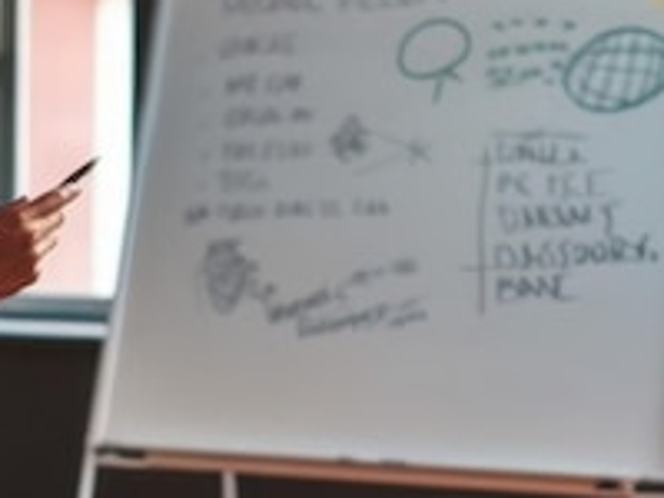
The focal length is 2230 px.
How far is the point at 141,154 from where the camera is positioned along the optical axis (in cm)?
390

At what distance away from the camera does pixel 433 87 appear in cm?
375

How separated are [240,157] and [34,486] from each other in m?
1.07

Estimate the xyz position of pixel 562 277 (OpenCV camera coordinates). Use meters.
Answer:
(0.37, 0.05, 3.57)

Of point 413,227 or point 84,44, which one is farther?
point 84,44

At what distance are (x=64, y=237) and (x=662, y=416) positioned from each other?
1745mm

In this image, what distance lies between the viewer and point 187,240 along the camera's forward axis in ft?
12.7

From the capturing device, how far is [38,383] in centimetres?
455

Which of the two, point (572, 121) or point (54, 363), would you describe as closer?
point (572, 121)

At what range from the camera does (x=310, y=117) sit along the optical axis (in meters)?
3.82

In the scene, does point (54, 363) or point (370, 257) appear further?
point (54, 363)

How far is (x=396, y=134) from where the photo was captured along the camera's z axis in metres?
3.76

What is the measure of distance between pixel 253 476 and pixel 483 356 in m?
0.92

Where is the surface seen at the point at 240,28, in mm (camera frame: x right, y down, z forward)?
(-159, -384, 3912)

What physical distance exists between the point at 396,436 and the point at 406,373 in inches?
4.1

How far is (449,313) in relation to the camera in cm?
364

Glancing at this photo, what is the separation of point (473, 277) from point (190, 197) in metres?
0.55

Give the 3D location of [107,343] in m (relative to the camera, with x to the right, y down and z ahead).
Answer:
(-0.39, 0.16, 3.84)

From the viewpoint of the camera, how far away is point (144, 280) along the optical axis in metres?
3.89

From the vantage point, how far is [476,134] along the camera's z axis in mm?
3698

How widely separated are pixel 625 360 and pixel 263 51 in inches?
34.2
